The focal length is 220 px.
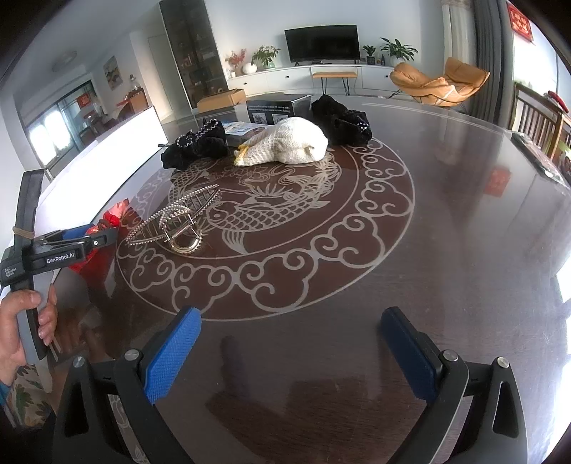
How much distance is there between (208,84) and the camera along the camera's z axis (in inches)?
93.32

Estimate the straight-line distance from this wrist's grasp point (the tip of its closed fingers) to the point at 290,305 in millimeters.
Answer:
0

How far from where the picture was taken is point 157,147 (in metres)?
0.367

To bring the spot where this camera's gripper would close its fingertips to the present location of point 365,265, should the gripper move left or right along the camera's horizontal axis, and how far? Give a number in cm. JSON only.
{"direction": "right", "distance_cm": 4.9}

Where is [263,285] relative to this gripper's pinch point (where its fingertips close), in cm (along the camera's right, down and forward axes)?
(-1.7, -1.1, 1.2)

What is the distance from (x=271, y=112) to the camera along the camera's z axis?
0.258 meters

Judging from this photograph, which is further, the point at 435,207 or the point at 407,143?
the point at 407,143

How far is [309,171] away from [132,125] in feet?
1.166

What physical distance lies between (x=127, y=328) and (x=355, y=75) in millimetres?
2587

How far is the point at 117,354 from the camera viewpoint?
0.386 ft

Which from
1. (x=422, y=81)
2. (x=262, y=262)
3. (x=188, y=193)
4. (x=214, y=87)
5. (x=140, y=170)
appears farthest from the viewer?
(x=214, y=87)

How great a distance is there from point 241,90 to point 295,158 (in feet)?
9.316

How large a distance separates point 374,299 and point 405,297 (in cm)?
2.0

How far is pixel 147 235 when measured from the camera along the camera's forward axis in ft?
0.651

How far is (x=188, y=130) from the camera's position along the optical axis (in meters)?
0.423

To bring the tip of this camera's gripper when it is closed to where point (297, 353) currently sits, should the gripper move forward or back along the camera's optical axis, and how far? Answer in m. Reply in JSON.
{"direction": "back", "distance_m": 0.019}

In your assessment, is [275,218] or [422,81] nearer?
[275,218]

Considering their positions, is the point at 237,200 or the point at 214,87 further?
the point at 214,87

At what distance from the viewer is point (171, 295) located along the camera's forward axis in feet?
0.482

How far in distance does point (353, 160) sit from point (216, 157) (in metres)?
0.179

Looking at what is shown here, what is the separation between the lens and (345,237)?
155mm

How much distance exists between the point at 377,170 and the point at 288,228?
114mm

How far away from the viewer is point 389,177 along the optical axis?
19.2cm

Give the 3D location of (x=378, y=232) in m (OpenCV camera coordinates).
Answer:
(0.066, -0.010, 0.153)

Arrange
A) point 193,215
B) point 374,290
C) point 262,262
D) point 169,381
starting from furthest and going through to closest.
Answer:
point 193,215, point 262,262, point 374,290, point 169,381

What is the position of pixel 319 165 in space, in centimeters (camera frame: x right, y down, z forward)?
(3.3, -8.5, 22.0)

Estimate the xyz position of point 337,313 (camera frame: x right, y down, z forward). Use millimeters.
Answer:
(28, 39, 121)
